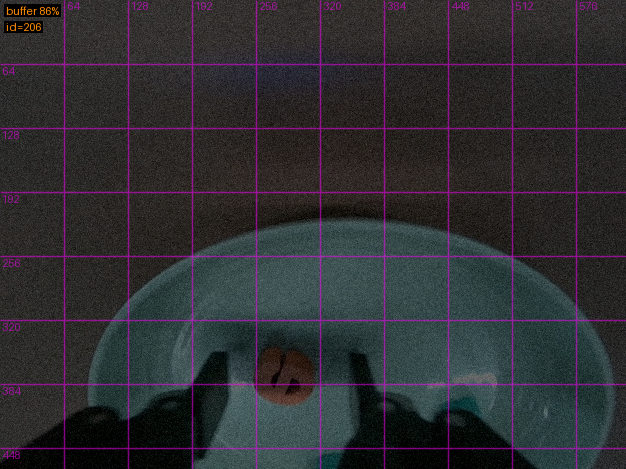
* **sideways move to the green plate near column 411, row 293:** 4.6 cm right
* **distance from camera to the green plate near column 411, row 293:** 14.1 cm
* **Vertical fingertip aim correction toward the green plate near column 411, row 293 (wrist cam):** up
